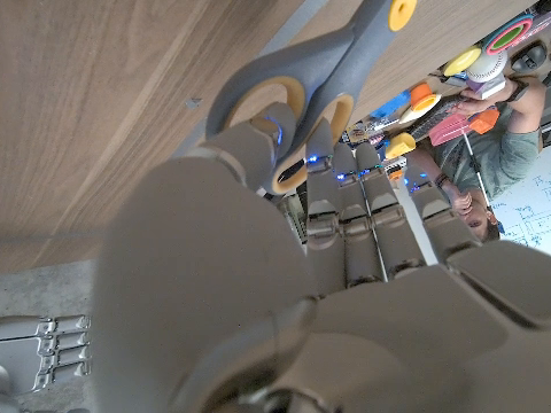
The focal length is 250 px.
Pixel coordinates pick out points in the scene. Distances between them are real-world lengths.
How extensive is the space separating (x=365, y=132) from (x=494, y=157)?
2.830 feet

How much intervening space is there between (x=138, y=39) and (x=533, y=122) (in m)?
1.267

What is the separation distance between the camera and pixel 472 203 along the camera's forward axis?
1.134 meters

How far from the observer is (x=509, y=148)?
3.248 feet

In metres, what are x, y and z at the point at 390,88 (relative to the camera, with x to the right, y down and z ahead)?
(0.185, -0.171, 0.397)

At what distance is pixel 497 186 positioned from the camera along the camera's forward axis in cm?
110.5

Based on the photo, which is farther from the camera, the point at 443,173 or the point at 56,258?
the point at 443,173

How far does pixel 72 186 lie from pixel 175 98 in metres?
0.209

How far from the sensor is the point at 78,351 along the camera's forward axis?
0.375 m

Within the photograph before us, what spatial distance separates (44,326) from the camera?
1.185 ft

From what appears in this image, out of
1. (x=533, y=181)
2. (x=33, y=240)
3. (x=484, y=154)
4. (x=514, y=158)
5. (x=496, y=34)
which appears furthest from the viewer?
(x=533, y=181)

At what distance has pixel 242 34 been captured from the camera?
23.3 centimetres

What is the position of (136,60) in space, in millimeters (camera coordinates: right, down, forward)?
(-114, -111, 227)

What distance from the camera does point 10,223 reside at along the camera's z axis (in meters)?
0.411

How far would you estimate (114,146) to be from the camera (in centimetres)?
32.0

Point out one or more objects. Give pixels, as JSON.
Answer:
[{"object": "scissors", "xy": [313, 85]}]

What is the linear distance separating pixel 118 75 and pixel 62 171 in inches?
6.73

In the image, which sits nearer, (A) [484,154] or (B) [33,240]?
(B) [33,240]
